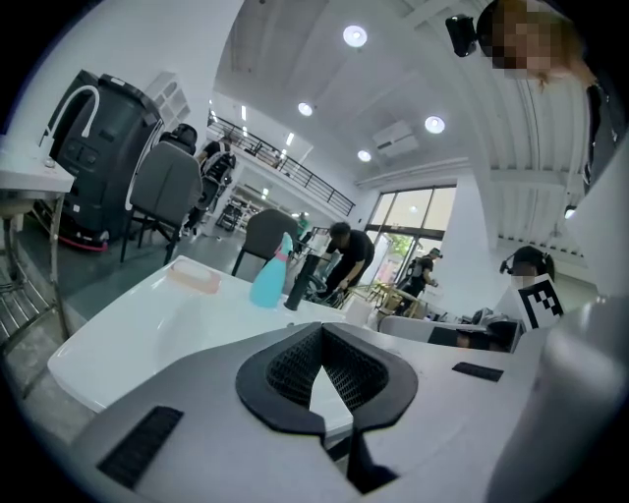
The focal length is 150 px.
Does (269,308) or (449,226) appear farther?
(449,226)

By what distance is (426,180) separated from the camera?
408.0cm

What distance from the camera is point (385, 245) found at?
5152 millimetres

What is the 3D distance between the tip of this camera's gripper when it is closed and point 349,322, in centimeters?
48.7

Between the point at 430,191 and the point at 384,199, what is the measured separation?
6.622ft

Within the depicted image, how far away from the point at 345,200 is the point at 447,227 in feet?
14.94

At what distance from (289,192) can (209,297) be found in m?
6.24

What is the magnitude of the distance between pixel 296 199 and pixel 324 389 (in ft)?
21.25

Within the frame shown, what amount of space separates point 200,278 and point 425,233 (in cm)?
504.1

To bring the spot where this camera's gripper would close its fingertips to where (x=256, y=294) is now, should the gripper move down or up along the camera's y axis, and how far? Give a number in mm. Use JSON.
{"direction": "down", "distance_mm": 54}

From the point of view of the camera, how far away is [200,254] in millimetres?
1444

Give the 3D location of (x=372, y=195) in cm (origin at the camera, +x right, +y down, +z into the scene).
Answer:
(246.2, -251.0, 626.8)

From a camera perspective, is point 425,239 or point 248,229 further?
point 425,239

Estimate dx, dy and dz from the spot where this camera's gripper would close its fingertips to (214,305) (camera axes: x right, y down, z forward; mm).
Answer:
(-217, 55, 146)

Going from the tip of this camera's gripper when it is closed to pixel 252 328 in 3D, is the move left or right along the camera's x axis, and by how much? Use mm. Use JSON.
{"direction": "left", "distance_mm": 136}

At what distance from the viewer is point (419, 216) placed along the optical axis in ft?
14.03

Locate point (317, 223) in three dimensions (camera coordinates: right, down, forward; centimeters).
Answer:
(-2.0, -131.5, 689.5)

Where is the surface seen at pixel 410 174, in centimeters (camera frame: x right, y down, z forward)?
(325.4, -273.8, 443.8)

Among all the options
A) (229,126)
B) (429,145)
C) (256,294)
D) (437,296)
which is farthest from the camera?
(229,126)

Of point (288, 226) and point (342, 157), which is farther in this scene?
point (342, 157)

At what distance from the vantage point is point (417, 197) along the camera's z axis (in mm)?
4604

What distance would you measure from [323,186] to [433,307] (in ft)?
19.61

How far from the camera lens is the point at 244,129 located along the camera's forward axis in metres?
4.76

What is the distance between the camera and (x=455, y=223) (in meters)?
2.90

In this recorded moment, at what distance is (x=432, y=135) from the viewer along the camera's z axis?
308.5 cm

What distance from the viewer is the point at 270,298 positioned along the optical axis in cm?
35.9

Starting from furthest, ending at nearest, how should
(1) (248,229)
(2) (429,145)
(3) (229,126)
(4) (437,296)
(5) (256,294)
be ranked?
(3) (229,126) > (2) (429,145) > (4) (437,296) > (1) (248,229) > (5) (256,294)
